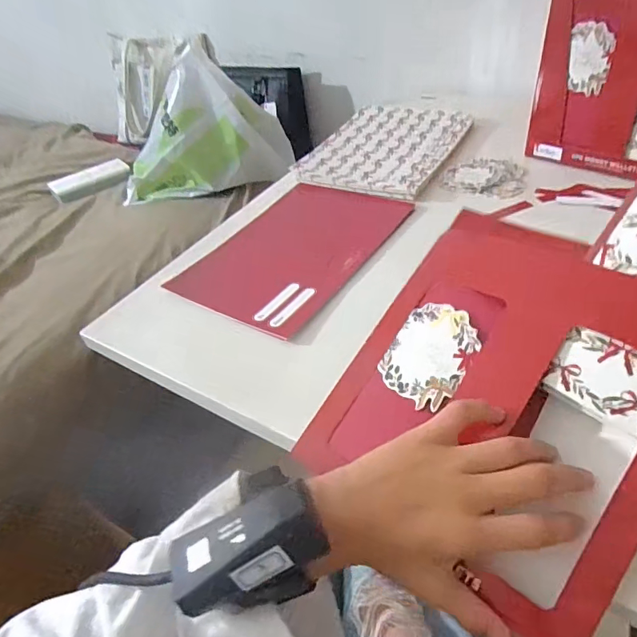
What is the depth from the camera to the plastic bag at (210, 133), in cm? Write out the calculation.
Edges: (134, 160), (295, 160)
Real size across the view ≈ 29.2 cm
Apparent size = 295 - 134 = 161 px
Focal length ≈ 470 px
Distance = focal length · real size / apparent size = 470 · 29.2 / 161 = 85.2 cm
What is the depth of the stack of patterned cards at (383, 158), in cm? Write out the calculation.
Edges: (294, 172), (472, 118)
Real size across the view ≈ 26.8 cm
Apparent size = √((472 - 294)² + (172 - 118)²) = 186 px
Distance = focal length · real size / apparent size = 470 · 26.8 / 186 = 67.7 cm
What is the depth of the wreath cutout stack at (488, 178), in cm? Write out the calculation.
Edges: (443, 173), (525, 183)
Real size across the view ≈ 10.6 cm
Apparent size = √((525 - 443)² + (183 - 173)²) = 83 px
Distance = focal length · real size / apparent size = 470 · 10.6 / 83 = 60.0 cm
